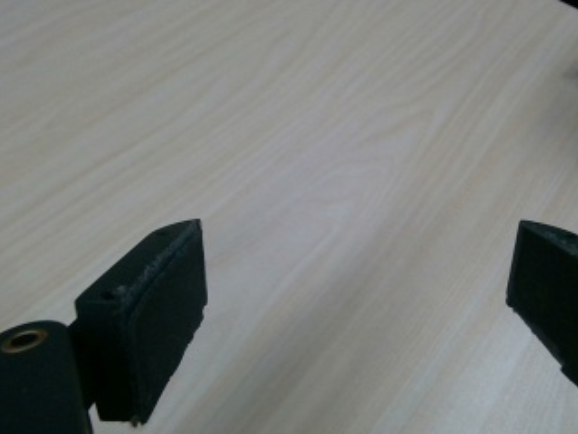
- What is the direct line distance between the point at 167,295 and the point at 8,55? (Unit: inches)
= 12.9
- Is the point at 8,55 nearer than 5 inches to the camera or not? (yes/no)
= No.
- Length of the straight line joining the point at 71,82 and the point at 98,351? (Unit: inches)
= 11.4
